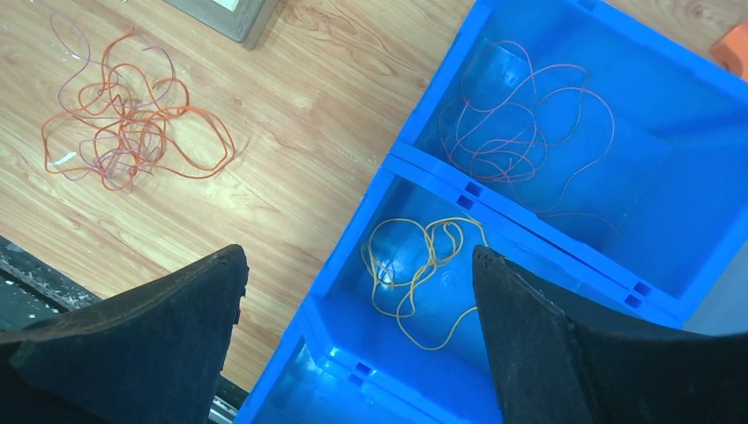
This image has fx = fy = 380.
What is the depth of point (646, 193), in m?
0.35
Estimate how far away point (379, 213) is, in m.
0.37
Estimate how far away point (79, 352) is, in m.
0.06
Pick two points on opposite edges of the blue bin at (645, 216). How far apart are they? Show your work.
Physical size ≈ 14.9 cm
Opposite edges: (540, 237), (661, 36)
Apparent size = √((661 - 540)² + (237 - 36)²) = 235 px
